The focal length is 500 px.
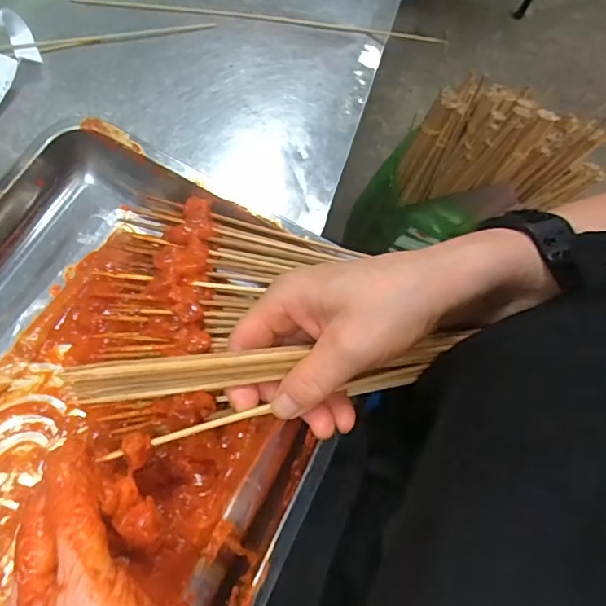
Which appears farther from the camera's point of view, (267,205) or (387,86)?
(387,86)

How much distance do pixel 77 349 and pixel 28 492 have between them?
95mm

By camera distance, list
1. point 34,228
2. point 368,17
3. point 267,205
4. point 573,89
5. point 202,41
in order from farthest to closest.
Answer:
point 573,89 → point 368,17 → point 202,41 → point 267,205 → point 34,228

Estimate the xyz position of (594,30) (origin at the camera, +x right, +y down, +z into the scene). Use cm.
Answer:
(74.1, -72.5, 140.5)

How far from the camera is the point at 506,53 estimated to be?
4.560 feet

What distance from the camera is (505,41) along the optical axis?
54.38 inches

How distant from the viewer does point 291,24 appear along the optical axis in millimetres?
488

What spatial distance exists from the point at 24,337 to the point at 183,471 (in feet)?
0.473

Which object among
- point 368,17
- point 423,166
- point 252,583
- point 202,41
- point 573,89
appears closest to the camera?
point 252,583

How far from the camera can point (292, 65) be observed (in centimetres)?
46.9

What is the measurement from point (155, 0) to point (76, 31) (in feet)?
0.308

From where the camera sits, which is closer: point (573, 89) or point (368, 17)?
point (368, 17)

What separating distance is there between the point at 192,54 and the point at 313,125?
5.74 inches

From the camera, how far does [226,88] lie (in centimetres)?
45.1

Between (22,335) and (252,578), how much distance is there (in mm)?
213

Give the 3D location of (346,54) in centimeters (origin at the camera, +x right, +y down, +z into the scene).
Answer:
(4.1, -24.9, 48.6)

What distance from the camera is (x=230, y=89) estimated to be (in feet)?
1.481

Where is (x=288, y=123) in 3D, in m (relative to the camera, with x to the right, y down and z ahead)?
(-0.015, -0.165, 0.443)

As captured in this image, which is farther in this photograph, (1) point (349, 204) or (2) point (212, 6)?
(1) point (349, 204)

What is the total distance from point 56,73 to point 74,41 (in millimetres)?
43

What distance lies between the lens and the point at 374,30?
1.646 feet

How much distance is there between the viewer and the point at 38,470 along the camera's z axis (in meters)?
0.318

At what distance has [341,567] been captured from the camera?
33.6cm
